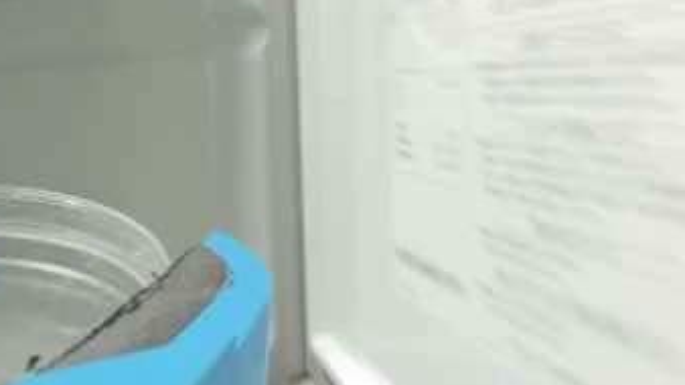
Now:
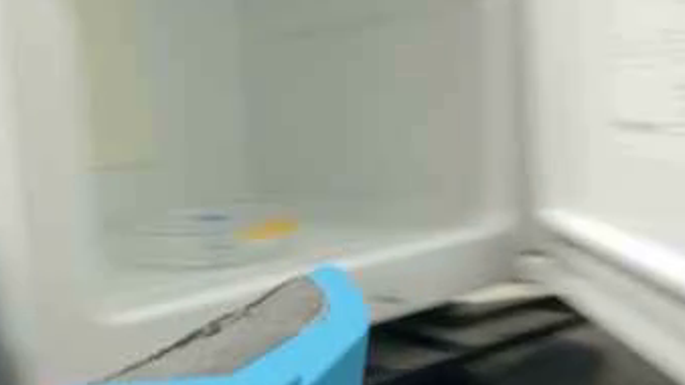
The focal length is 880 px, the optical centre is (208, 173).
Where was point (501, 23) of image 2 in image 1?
[264, 77]
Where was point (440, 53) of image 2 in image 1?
[191, 108]
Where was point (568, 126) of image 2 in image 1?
[339, 230]
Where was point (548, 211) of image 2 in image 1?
[314, 337]
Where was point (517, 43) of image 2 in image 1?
[283, 105]
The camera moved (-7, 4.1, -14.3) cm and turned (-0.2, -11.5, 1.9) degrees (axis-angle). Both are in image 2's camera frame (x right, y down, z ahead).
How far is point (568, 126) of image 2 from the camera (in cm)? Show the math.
In image 1: (339, 230)
Lens distortion: small
Without the rotation = (339, 230) rotated by (0.2, 11.5, -1.9) degrees = (530, 222)
Parallax in y = 222 − 126 = 96 px
Pixels from centre = 222 − 173 = 49 px
Depth = (focal length × move down − pixels from centre × move ahead) / parallax = (880 × 4.1 − 49 × (-14.3)) / 96 = (3608 − (-700.7)) / 96 = 4308.7 / 96 = 44.9 cm
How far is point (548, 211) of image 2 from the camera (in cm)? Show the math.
In image 1: (314, 337)
Lens distortion: small
Without the rotation = (314, 337) rotated by (0.2, 11.5, -1.9) degrees = (506, 335)
Parallax in y = 335 − 211 = 124 px
Pixels from centre = 335 − 173 = 162 px
Depth = (focal length × move down − pixels from centre × move ahead) / parallax = (880 × 4.1 − 162 × (-14.3)) / 124 = (3608 − (-2316.6)) / 124 = 5924.6 / 124 = 47.8 cm
